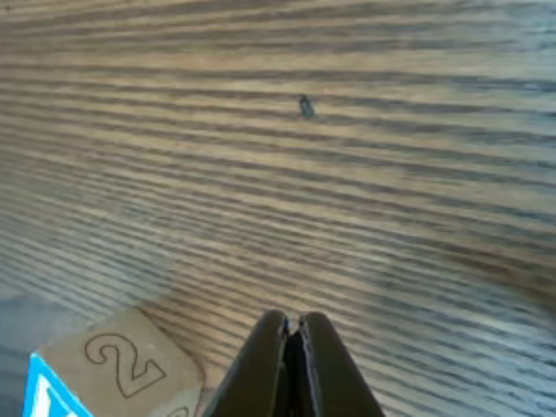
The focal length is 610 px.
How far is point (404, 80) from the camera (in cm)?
10.9
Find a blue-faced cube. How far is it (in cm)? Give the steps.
Location: (114, 378)
Endpoints: (27, 386), (202, 386)
Size in the image = 202 − 27 = 175 px
Real size ≈ 4.2 cm
Depth = focal length × real size ÷ size in the image = 610 × 4.2 ÷ 175 = 14.6 cm
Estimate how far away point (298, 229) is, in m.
0.128
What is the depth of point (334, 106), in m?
0.119
